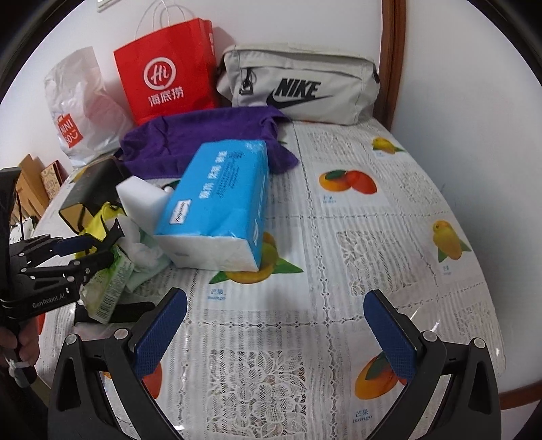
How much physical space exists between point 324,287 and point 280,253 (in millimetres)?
55

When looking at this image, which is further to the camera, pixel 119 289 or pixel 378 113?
pixel 378 113

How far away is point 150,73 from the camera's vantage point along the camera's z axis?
31.4cm

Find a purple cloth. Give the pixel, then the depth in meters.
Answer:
(203,135), 0.377 meters

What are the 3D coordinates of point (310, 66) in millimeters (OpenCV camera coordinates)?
(72, -340, 328)

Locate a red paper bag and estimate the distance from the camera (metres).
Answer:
[166,81], 0.342 metres

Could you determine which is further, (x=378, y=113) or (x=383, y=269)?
(x=378, y=113)

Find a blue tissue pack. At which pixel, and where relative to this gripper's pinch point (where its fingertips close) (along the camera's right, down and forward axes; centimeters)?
(220, 203), offset (-4.7, -5.9, 4.2)

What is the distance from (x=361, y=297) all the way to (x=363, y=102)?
1.419 ft

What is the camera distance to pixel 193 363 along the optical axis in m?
0.139

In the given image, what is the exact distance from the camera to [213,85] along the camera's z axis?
1.301 feet

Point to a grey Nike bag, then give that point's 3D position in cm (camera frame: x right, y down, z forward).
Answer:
(298, 88), at (4.7, -28.8, 35.0)

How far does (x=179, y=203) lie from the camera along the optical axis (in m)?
0.174

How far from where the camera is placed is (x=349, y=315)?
162 mm

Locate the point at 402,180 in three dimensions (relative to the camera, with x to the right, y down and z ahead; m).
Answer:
(0.201, -0.079, 0.278)

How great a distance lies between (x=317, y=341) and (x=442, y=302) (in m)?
0.140

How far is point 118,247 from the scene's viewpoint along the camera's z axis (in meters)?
0.166

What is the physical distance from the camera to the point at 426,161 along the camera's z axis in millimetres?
422

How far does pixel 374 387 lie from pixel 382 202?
0.216 meters

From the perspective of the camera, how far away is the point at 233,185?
0.185 metres

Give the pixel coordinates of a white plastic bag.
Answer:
(78, 112)

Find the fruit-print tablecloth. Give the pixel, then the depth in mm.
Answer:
[373, 237], 213 mm

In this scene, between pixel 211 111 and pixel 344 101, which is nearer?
pixel 344 101
